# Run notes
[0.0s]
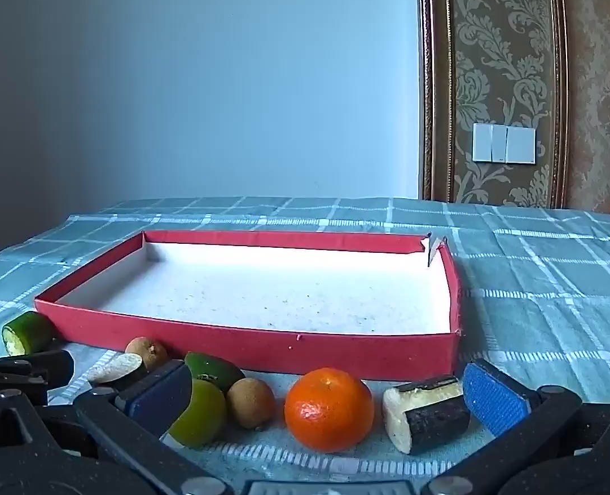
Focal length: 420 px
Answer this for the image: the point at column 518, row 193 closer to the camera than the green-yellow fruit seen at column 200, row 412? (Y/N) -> N.
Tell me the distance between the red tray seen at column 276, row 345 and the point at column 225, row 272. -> 7.2 inches.
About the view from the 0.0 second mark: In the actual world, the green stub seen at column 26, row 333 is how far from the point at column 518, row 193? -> 39.0 inches.
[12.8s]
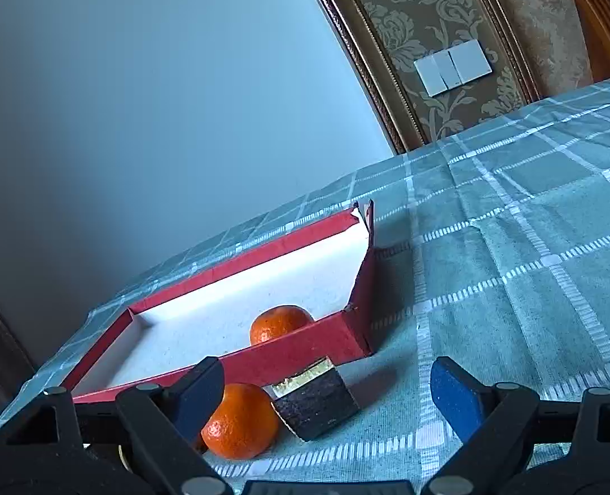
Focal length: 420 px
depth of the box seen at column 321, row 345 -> 9.4 inches.
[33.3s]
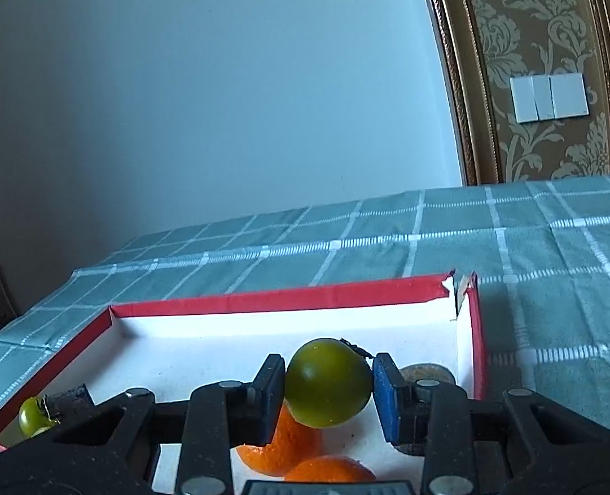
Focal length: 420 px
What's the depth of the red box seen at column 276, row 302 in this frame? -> 12.4 inches.
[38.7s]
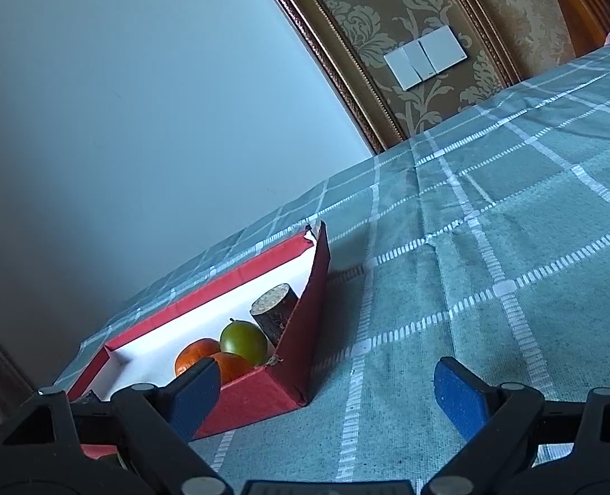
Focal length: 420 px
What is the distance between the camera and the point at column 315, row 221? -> 21.1 inches.
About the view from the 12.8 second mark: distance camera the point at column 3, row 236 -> 38.7 inches.
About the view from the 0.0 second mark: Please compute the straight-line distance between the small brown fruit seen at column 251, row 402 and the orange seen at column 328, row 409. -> 1.7 inches.
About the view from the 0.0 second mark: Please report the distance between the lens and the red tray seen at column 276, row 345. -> 9.5 inches.
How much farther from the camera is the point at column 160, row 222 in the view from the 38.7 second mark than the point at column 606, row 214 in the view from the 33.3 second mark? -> 24.0 inches.
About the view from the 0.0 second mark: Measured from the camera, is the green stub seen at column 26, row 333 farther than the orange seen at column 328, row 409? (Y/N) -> Y.
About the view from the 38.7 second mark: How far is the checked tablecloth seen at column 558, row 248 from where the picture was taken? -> 8.1 inches.
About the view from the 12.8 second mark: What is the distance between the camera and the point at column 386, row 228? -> 16.3 inches.
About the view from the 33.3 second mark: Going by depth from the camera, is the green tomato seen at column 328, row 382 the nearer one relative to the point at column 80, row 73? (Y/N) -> Y.
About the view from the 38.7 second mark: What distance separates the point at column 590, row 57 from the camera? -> 19.6 inches.
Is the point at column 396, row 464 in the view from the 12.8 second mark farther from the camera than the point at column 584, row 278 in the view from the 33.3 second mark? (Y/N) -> N.
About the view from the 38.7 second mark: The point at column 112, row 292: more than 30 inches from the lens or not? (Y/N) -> Y.
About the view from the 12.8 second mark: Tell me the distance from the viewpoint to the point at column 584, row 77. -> 35.1 inches.
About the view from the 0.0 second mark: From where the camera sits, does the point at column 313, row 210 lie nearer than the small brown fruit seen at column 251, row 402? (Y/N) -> N.
